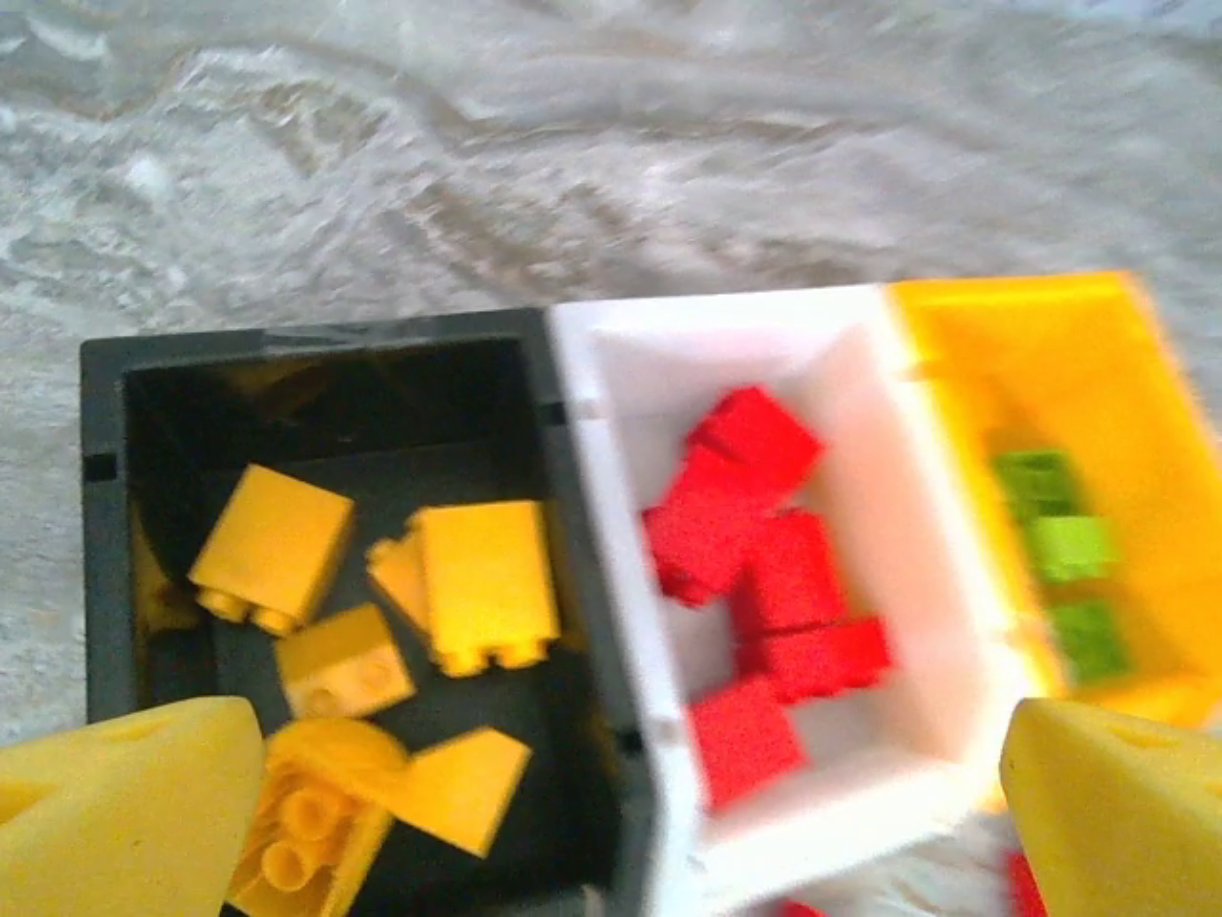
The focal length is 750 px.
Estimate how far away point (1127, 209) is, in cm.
44.5
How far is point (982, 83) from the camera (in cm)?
44.8
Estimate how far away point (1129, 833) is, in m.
0.07
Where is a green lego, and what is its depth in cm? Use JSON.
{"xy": [1083, 625], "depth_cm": 31.4}
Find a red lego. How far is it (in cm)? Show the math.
Location: (745, 734)
Opposite edges: (712, 694), (760, 785)
Apparent size = √((760 - 712)² + (785 - 694)²) = 103 px
Physical size ≈ 3.2 cm
Distance = focal length × physical size / apparent size = 750 × 3.2 / 103 = 23.3 cm
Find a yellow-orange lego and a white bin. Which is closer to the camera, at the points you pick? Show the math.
Yellow-orange lego: at (270, 558), depth ≈ 21.8 cm
White bin: at (902, 749), depth ≈ 26.5 cm
Depths: 21.8 < 26.5
Closer: yellow-orange lego
